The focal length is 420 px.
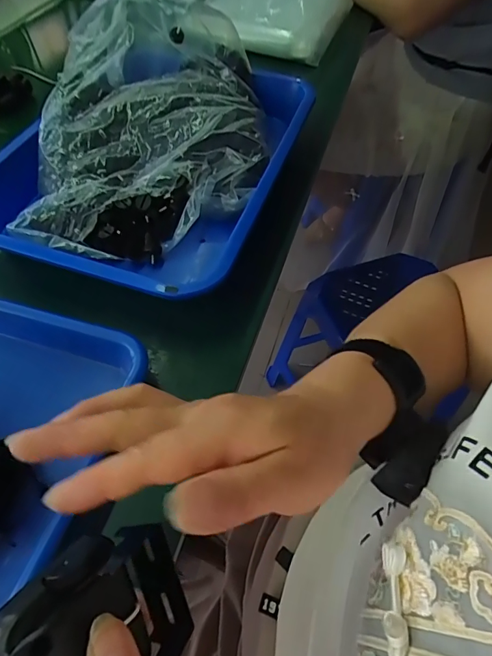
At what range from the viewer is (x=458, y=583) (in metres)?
0.19

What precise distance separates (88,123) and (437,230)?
1.07m

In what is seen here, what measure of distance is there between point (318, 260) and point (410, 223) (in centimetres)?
28.1

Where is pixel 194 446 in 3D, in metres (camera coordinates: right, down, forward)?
(-0.022, 0.049, 0.178)

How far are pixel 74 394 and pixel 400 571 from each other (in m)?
0.24

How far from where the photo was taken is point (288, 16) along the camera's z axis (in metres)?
0.69

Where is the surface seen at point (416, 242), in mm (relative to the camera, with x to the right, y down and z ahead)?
(520, -260, 1273)

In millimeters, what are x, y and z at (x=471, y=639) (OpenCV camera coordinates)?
(94, 130, 178)

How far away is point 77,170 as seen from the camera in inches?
16.21

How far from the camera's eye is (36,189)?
416 mm

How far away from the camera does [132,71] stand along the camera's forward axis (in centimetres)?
51.3

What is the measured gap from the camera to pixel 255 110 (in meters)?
0.47

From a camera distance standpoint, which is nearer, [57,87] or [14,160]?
[14,160]

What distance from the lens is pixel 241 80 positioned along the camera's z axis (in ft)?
1.65

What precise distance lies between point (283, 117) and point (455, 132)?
0.54 meters

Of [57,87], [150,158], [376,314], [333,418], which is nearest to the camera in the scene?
[333,418]

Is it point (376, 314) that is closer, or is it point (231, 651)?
point (376, 314)

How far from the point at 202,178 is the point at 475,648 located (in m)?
0.39

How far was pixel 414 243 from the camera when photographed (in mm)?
1275

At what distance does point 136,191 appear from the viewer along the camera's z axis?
38.8 centimetres

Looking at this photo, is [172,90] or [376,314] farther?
[172,90]

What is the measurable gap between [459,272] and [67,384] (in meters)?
0.32

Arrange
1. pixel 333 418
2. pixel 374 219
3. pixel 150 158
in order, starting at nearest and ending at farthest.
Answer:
pixel 333 418 < pixel 150 158 < pixel 374 219
